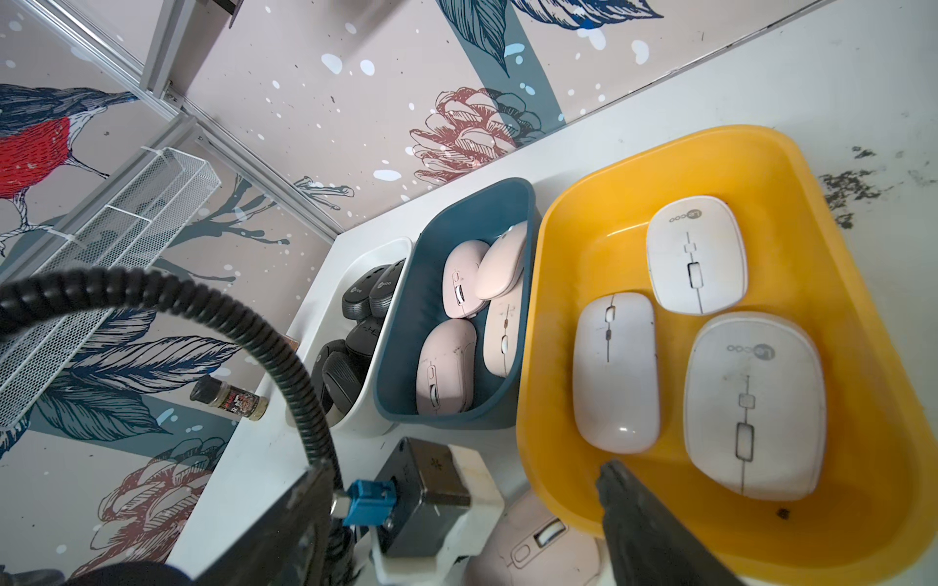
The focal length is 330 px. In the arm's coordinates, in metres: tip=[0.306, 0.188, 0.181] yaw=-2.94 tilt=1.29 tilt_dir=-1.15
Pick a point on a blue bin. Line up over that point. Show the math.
Blue bin: pixel (480, 216)
Where the gripper would land: (618, 544)
Offset right in the image ~ -0.064 m
Offset up in the image ~ 0.304 m
Image right, in the arm's axes = (cos(yaw), sin(yaw)) = (cos(-2.94), sin(-2.94)) = (-0.980, -0.200)
Image up, in the arm's axes = (-sin(yaw), cos(yaw)) = (0.200, -0.980)
Move = offset right * image right + offset up * image up = -0.064 * (-0.980, -0.200) + 0.304 * (0.200, -0.980) = (0.124, -0.285) m
Target = tip + move = (0.306, 0.188) + (0.124, -0.285) = (0.430, -0.097) m
Length of the move = sqrt(0.124**2 + (-0.285)**2) = 0.311 m
Lined up to begin with (within 0.02 m)? 0.311 >= 0.02, so no
